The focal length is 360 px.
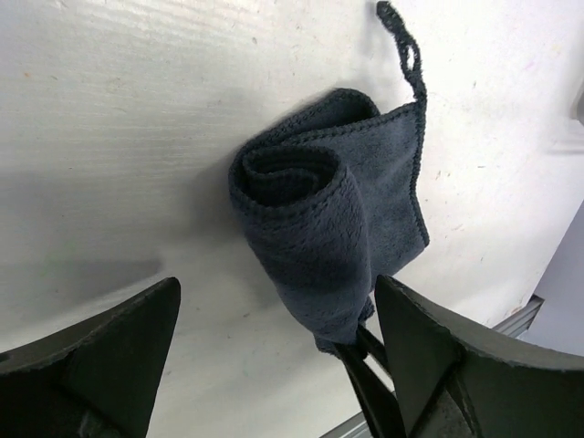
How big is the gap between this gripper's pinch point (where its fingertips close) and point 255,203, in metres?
0.035

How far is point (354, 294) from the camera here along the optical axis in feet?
0.564

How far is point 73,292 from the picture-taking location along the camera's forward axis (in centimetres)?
13.8

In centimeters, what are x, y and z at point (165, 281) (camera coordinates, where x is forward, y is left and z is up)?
(13.5, 5.0, -2.3)

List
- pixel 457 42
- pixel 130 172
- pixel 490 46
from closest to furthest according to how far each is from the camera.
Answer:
pixel 130 172, pixel 457 42, pixel 490 46

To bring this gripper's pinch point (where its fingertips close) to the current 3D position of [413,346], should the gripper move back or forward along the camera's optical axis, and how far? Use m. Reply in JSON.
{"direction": "back", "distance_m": 0.044}

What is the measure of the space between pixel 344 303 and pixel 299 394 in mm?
149

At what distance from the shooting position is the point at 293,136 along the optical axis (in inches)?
6.26

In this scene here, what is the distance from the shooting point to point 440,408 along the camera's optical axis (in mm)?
87

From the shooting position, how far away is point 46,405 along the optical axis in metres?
0.067

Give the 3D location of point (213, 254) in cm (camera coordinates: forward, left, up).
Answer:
(17.1, 4.0, -1.5)

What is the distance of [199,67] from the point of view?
13.0 centimetres

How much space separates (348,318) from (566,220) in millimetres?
538

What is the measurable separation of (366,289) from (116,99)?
0.136 m

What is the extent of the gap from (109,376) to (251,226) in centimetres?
6.8

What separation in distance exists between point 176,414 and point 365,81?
0.213 m

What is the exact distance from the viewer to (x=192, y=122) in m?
0.138

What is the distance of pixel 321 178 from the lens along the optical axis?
0.464 ft

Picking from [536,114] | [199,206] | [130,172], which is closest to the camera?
[130,172]

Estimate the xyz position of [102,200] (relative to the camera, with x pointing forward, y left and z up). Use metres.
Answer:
(0.130, 0.072, 0.008)

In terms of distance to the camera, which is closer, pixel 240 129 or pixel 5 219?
pixel 5 219

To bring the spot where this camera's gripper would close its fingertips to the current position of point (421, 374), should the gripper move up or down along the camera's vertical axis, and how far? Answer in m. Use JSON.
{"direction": "down", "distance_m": 0.018}

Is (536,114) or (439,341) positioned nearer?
(439,341)

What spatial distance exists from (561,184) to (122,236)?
1.710 ft

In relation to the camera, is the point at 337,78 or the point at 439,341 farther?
the point at 337,78

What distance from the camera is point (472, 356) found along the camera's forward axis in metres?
0.072

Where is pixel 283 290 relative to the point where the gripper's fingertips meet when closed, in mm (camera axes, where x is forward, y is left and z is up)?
(17, -1, -7)
